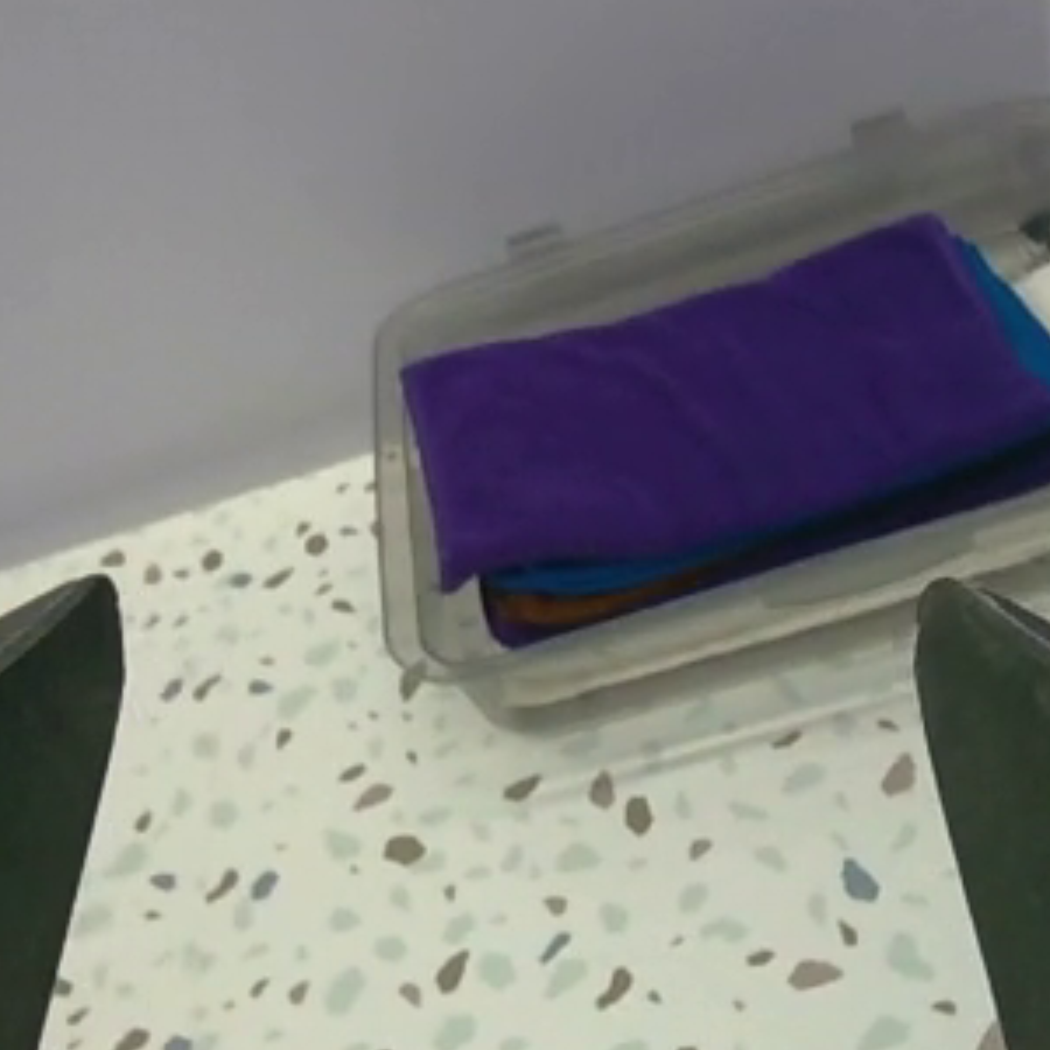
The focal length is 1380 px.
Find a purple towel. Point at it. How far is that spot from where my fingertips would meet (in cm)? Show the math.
Where the fingertips would meet: at (515, 614), depth ≈ 14.9 cm
Purple towel: at (799, 393), depth ≈ 67.9 cm
Ahead = object depth − fingertip depth = 67.9 − 14.9 = 53.0 cm
Right of the fingertips ≈ 13.5 cm
Down from the fingertips ≈ -4.5 cm
Total distance = √(ahead² + right² + down²) = √(53.0² + 13.5² + (-4.5)²) = 54.9 cm
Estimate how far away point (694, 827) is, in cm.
60.4
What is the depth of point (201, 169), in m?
0.782
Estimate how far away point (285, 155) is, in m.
0.783
